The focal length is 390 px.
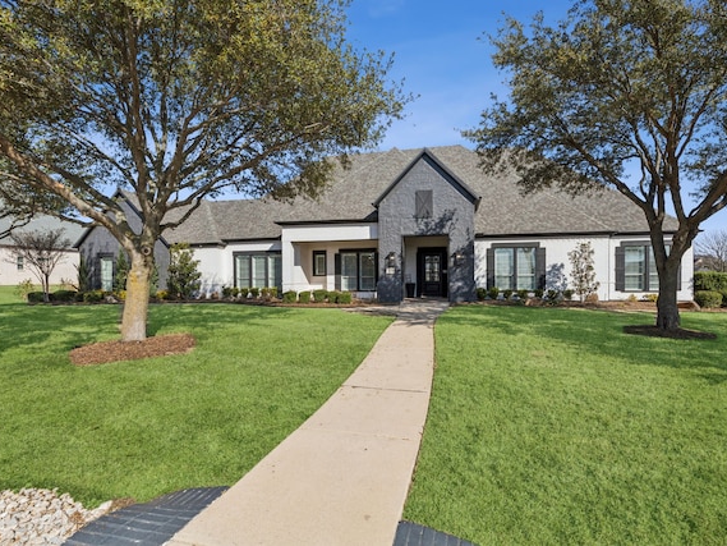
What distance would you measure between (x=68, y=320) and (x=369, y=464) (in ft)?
44.7

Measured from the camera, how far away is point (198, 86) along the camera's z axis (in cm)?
917

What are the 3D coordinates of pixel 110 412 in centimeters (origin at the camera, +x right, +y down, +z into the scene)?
(-359, 199, 573)

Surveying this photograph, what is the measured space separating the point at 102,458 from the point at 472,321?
9.44 m

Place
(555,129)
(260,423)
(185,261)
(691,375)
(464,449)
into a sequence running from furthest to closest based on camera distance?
(185,261) > (555,129) > (691,375) > (260,423) > (464,449)

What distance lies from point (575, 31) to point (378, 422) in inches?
392

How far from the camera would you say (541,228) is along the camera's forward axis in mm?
18422

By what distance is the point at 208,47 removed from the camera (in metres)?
7.80

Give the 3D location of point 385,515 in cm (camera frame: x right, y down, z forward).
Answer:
(19, 210, 336)

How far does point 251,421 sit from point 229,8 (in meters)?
7.11

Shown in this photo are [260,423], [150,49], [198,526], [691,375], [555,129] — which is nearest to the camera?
[198,526]

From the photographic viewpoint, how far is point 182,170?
1072 centimetres

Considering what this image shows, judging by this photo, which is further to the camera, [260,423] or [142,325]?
[142,325]

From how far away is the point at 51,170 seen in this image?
9361mm

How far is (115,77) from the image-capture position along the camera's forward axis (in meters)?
8.37

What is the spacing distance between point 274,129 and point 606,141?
376 inches

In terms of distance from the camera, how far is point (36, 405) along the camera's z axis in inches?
236

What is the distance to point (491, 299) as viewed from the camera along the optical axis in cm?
1805

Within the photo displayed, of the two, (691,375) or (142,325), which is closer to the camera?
(691,375)

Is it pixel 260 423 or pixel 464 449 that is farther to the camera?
pixel 260 423

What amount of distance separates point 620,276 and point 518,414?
1621 centimetres

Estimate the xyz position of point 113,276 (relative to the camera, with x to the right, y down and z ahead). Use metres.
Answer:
(-15.19, 0.23, 24.49)

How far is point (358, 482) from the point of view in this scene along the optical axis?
3.85m
